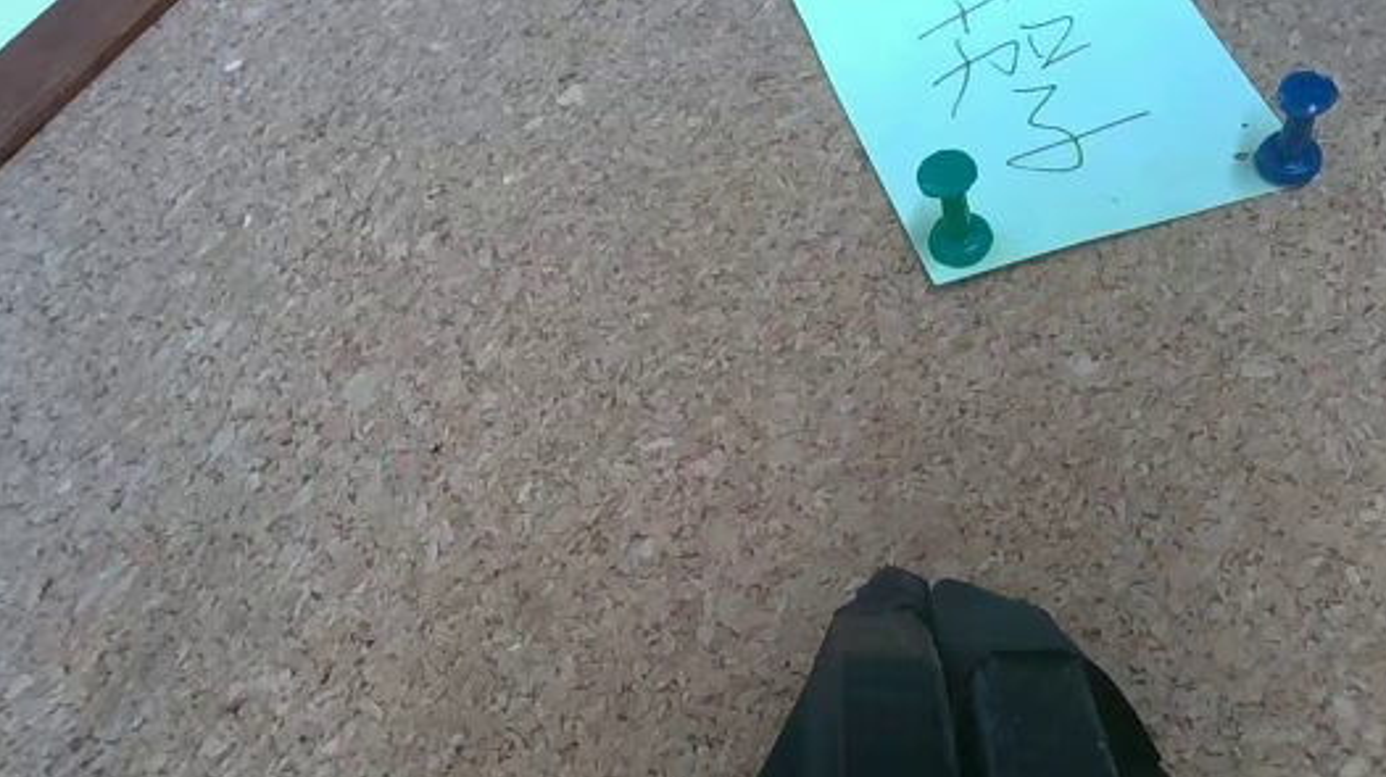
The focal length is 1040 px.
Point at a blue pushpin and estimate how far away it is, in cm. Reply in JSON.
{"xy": [1292, 127], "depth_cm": 12.2}
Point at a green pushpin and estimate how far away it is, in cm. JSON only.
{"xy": [957, 206], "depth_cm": 12.0}
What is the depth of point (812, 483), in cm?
11.5
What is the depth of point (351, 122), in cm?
15.1
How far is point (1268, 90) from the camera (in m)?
0.135
